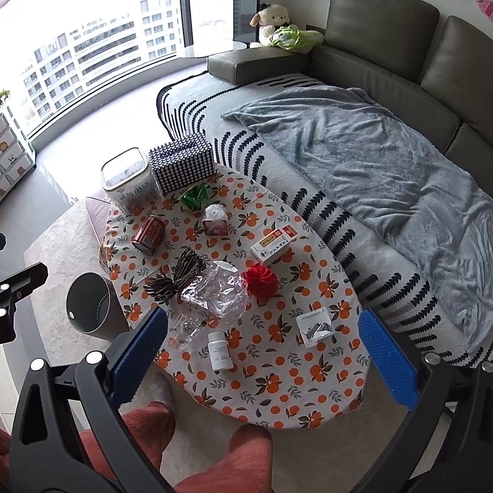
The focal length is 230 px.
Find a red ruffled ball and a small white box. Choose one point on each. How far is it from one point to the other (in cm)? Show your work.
Red ruffled ball: at (261, 281), depth ≈ 48.9 cm
Small white box: at (274, 244), depth ≈ 55.6 cm
Gap across the image ≈ 8.3 cm
Depth gap = 55.6 − 48.9 = 6.7 cm
Total distance = √(gap across the image² + depth gap²) = √(8.3² + 6.7²) = 10.7 cm
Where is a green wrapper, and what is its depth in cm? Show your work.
Position in the image: (195, 197)
Edge pixels: (183, 206), (208, 193)
Span in the image = √((208 − 183)² + (206 − 193)²) = 28 px
Actual span ≈ 7.7 cm
Distance = focal length × actual span ÷ span in the image = 230 × 7.7 ÷ 28 = 63.2 cm
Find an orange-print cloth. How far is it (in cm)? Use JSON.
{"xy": [300, 394], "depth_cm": 43.8}
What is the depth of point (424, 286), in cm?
53.9
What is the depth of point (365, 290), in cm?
67.0
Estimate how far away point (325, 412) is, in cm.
41.5
